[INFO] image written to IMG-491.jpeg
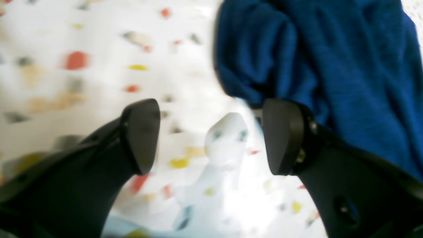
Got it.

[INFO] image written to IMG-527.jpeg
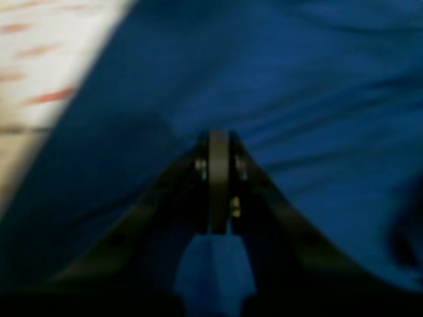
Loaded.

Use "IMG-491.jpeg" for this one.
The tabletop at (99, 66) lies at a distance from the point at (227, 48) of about 3 inches.
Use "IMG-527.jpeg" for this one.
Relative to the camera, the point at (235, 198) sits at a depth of 4 inches.
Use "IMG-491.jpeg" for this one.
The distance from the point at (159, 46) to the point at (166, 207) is 4 inches.
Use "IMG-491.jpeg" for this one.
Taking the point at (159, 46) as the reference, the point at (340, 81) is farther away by 1 inch.
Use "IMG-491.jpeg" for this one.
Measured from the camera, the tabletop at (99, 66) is 4 inches away.
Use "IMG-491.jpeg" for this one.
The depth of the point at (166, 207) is 5 inches.
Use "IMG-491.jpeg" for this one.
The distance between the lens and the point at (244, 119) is 5 inches.
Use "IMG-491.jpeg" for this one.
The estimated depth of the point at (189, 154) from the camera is 5 inches.
